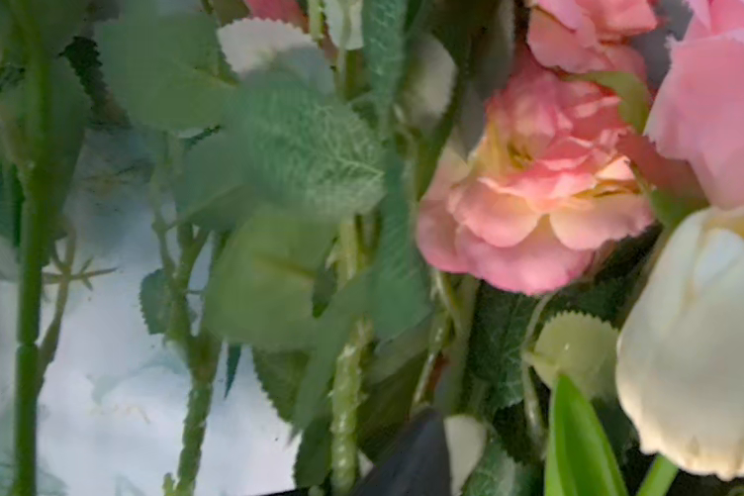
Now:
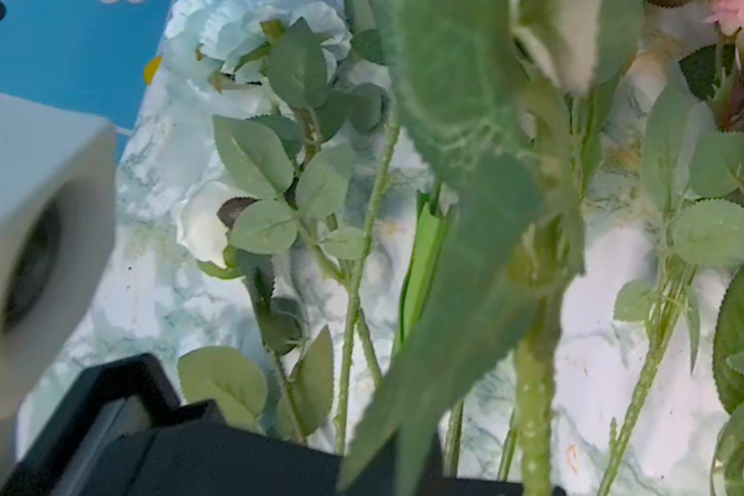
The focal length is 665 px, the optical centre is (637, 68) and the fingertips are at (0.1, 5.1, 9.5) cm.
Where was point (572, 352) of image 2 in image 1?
[123, 399]
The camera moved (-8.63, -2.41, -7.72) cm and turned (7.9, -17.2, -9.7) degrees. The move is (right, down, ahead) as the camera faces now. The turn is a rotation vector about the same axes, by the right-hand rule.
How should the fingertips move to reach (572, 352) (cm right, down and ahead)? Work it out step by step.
Match in image 1: (123, 399)
Lens distortion: small
Without the rotation = (123, 399) rotated by (-7.9, 17.2, 9.7) degrees = (319, 383)
Parallax in x = 319 − 572 = -253 px
Pixels from centre = 319 − 637 = -318 px
Depth = (focal length × move right − pixels from centre × move ahead) ÷ parallax = (665 × (-8.63) − (-318) × (-7.72)) ÷ (-253) = (-5738.95 − 2454.96) ÷ (-253) = -8193.91 ÷ (-253) = 32.4 cm
Right of the camera ≈ -3.2 cm
Down from the camera ≈ 13.0 cm
Offset = (right, down, depth) − fingertips = (-3.2, 13.0, 32.4) − (0.1, 5.1, 9.5) = (-3.3, 7.9, 22.9) cm
Would closing now pinch that exact spot? no
